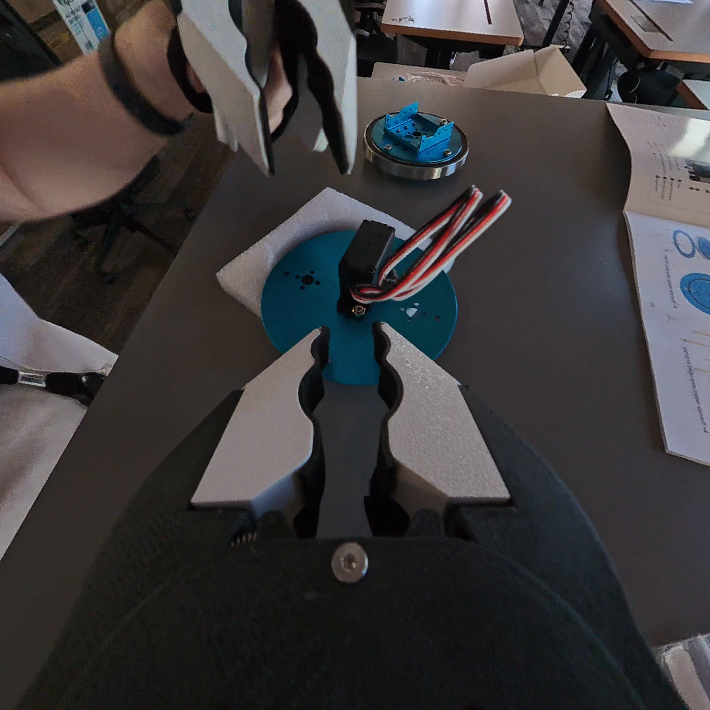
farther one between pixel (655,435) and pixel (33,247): pixel (33,247)
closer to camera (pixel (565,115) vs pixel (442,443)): pixel (442,443)
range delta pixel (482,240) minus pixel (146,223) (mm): -1612
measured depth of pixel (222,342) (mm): 183
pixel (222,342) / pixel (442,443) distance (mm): 152
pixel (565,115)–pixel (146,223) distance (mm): 2216
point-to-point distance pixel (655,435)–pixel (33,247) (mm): 2664
